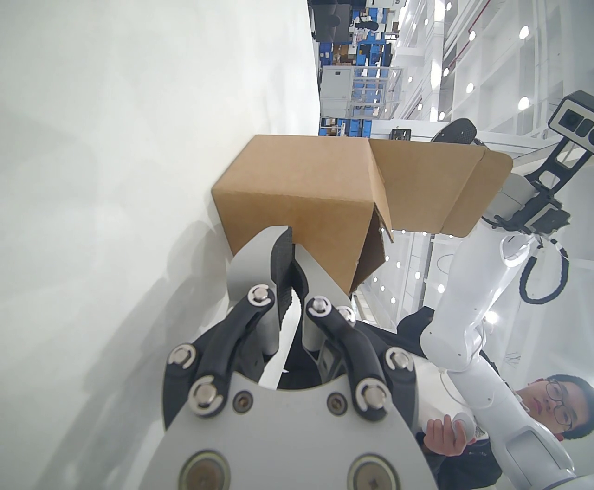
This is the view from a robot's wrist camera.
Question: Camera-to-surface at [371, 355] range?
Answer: approximately 67 mm

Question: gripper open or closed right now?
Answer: Nearly closed

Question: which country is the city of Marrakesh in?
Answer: Morocco

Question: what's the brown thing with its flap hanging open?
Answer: It's a cardboard box.

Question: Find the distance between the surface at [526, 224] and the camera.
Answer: approximately 189 mm

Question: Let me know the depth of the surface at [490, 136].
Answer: approximately 3572 mm

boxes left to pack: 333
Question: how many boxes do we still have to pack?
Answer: There are 333 boxes left to pack.

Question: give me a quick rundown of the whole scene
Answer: The view is sideways, with a two-finger gripper reaching toward an open cardboard box on a white surface. A white robot arm is on the right, and a person with glasses is near it at the lower right. Behind them is a big bright indoor space with ceiling lights and some blue items in the distance.

